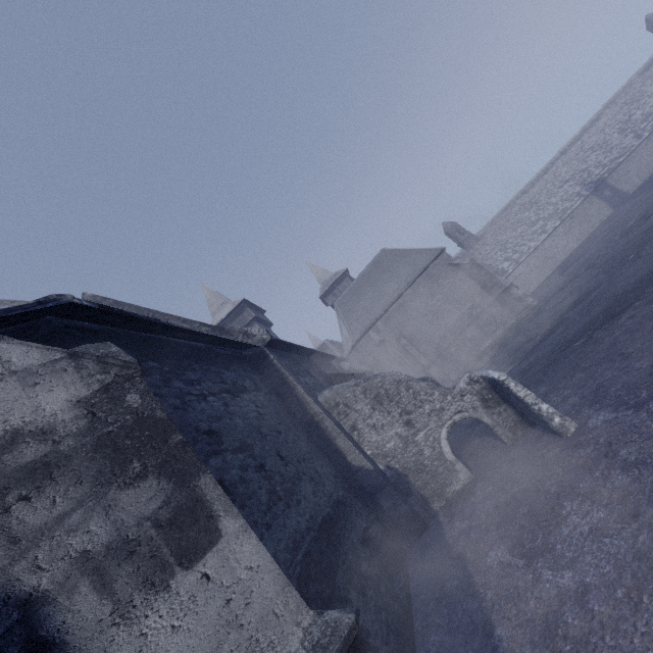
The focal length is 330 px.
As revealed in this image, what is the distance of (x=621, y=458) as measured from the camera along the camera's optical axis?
5133mm

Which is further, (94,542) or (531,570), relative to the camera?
(531,570)

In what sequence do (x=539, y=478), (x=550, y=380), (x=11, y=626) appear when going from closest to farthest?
(x=11, y=626) → (x=539, y=478) → (x=550, y=380)

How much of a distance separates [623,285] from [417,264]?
585 inches

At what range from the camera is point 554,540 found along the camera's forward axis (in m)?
4.91

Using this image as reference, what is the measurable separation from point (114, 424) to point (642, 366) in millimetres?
9148

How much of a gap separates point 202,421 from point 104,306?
2.41 metres

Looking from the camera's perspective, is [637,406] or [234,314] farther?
[234,314]

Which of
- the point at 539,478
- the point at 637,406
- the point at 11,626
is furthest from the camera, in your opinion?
the point at 539,478

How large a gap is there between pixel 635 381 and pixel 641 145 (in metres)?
42.1

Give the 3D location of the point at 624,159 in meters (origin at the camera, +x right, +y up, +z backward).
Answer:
(30.39, 16.99, -33.25)

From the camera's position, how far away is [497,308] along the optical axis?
76.7 ft

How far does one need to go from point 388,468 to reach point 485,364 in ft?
48.4

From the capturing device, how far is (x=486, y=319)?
2361 centimetres

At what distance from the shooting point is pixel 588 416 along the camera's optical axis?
684 centimetres

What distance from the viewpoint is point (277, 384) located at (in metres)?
10.1

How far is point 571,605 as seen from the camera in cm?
389

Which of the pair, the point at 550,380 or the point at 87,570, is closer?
the point at 87,570

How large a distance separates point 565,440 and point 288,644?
7.05 metres

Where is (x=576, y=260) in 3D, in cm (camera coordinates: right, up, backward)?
(1977, 519, -2577)

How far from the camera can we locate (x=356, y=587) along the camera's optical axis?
17.7ft

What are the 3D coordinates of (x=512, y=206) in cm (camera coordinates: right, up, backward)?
(2317, 1492, -4062)

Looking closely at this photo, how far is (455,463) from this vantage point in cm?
912
